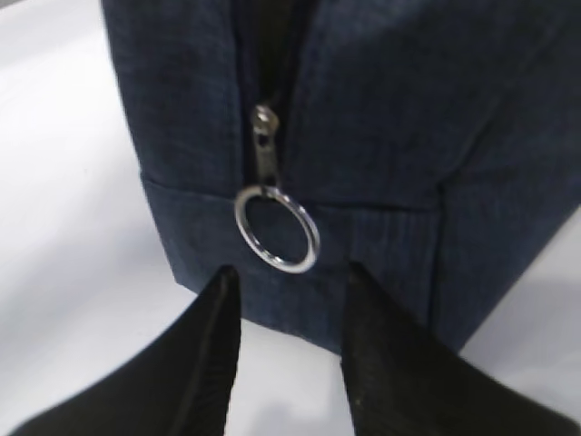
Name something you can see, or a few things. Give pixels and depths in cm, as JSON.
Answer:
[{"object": "zipper slider", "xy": [264, 145], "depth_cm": 12.0}]

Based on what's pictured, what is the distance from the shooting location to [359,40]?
0.096m

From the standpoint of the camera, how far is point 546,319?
0.181 metres

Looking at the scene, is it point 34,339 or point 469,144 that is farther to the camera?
point 34,339

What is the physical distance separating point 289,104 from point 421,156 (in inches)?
1.45

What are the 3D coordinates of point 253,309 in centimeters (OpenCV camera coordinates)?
(-1.6, 4.5, 18.4)

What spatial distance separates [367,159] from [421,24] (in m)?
0.037

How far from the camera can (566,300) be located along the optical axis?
18.6 cm

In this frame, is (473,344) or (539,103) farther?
(473,344)

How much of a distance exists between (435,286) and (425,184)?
0.142 ft

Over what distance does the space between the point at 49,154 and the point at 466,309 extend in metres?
0.309

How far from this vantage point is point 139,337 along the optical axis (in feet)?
0.682

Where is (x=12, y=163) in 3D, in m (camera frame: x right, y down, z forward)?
(-0.209, -0.028, 0.335)

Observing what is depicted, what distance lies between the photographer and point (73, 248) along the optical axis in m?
0.259

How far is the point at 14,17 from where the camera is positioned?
0.594 metres

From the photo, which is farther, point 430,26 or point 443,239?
point 443,239

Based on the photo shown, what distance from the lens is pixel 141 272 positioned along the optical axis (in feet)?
0.776

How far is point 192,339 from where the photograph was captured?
0.081 m
